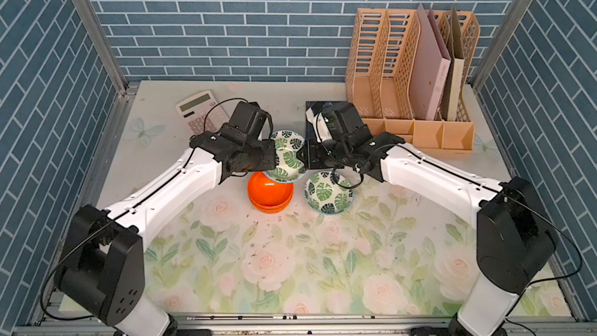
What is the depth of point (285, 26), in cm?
110.1
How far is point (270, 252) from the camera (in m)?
0.884
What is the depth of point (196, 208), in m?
0.952
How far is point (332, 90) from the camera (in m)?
1.232
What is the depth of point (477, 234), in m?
0.497
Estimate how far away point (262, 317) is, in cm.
81.9
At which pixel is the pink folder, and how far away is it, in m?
(431, 60), 0.899 m
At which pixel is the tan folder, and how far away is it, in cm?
(455, 89), 94.8 cm
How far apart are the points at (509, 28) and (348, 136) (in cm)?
71.4
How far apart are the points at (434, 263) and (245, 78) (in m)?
0.779
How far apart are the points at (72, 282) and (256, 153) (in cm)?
36.9
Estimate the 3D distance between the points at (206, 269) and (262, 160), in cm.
30.6
